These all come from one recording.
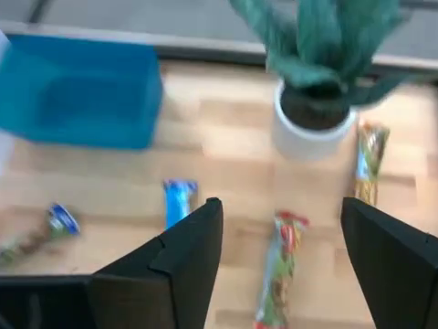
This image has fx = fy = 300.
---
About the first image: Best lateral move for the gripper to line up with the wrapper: right.
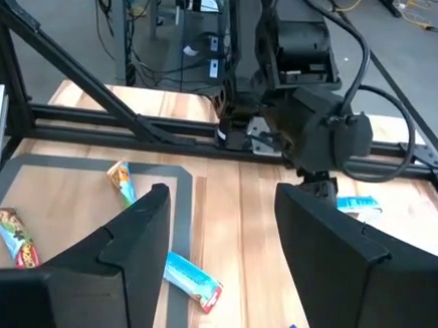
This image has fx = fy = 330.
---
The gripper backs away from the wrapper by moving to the right.
